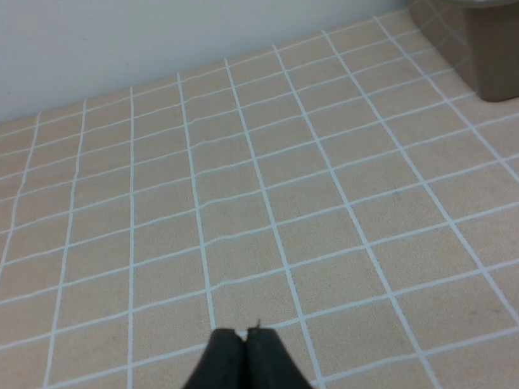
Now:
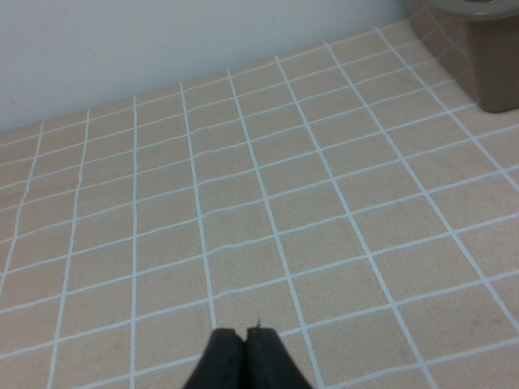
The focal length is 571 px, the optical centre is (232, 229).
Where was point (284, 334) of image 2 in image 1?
[282, 325]
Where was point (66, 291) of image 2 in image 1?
[63, 282]
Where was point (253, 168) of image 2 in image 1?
[250, 158]
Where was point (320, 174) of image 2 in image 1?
[318, 164]
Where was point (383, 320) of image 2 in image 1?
[381, 311]
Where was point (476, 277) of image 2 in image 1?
[474, 266]
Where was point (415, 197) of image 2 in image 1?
[413, 187]
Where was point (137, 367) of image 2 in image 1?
[135, 358]
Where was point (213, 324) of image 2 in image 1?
[211, 315]
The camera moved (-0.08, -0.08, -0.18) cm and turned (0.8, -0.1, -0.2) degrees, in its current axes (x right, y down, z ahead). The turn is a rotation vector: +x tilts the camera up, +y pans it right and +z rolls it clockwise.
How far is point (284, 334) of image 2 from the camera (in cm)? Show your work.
Match in image 1: (282, 325)
Lens distortion: small
With the camera's turn undone = (282, 325) rotated by (-0.8, 0.1, 0.2) degrees = (283, 333)
Shift in x = 283 − 284 = -1 px, too small to triangulate
Estimated depth ≈ 30.2 cm
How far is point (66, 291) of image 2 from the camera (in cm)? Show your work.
Match in image 1: (63, 282)
Lens distortion: small
With the camera's turn undone = (63, 282) rotated by (-0.8, 0.1, 0.2) degrees = (64, 289)
Shift in x = 64 − 66 = -2 px, too small to triangulate
Estimated depth ≈ 37.5 cm
